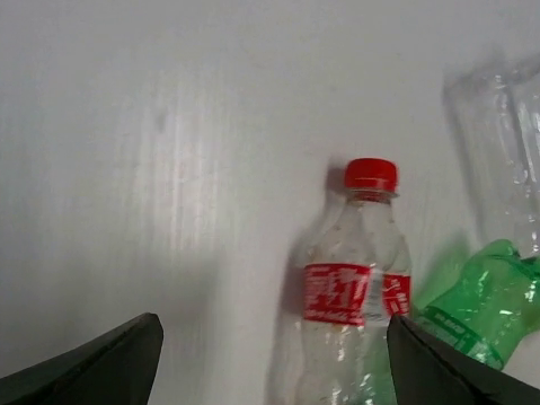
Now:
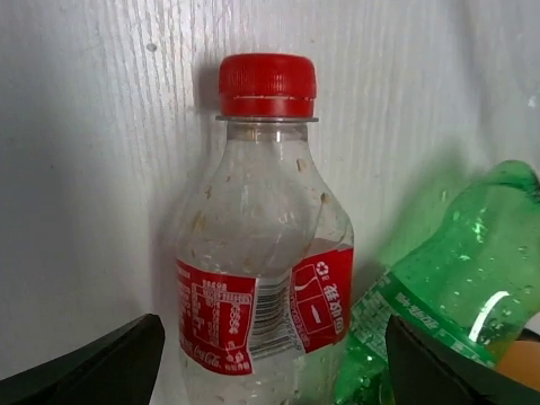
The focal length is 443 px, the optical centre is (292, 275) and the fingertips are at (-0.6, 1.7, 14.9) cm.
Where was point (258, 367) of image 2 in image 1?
[368, 325]
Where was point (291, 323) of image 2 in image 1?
[382, 306]
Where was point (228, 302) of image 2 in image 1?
[355, 280]
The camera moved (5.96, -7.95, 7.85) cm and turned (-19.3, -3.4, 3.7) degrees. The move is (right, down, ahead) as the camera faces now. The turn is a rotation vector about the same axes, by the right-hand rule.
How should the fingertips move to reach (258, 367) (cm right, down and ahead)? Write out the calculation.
Match in image 1: (368, 325)
Lens distortion: small
Without the rotation = (368, 325) rotated by (19.3, 3.4, -3.7) degrees = (396, 167)
Parallax in y = 167 - 367 = -200 px
Pixels from centre = 167 - 275 = -108 px
Depth = (focal length * move down - pixels from centre * move ahead) / parallax = (443 * (-7.95) - (-108) * 7.85) / (-200) = (-3521.85 - (-847.8)) / (-200) = -2674.05 / (-200) = 13.4 cm
Right of the camera = (x - centre x) * depth / focal length = (258 - 292) * 13.4 / 443 = -1.0 cm
Down from the camera = (y - centre y) * depth / focal length = (367 - 275) * 13.4 / 443 = 2.8 cm
Offset = (right, down, depth) - fingertips = (-1.0, 2.8, 13.4) - (-0.6, 1.7, 14.9) = (-0.4, 1.1, -1.5) cm
Between the fingers? yes
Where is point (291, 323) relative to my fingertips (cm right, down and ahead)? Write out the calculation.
Match in image 1: (382, 306)
Lens distortion: small
Without the rotation = (382, 306) rotated by (19.3, 3.4, -3.7) degrees = (411, 146)
Parallax in y = 146 - 323 = -177 px
Pixels from centre = 146 - 275 = -129 px
Depth = (focal length * move down - pixels from centre * move ahead) / parallax = (443 * (-7.95) - (-129) * 7.85) / (-177) = (-3521.85 - (-1012.65)) / (-177) = -2509.2 / (-177) = 14.2 cm
Right of the camera = (x - centre x) * depth / focal length = (291 - 292) * 14.2 / 443 = 0.0 cm
Down from the camera = (y - centre y) * depth / focal length = (323 - 275) * 14.2 / 443 = 1.5 cm
Offset = (right, down, depth) - fingertips = (0.0, 1.5, 14.2) - (-0.6, 1.7, 14.9) = (0.6, -0.2, -0.7) cm
Between the fingers? yes
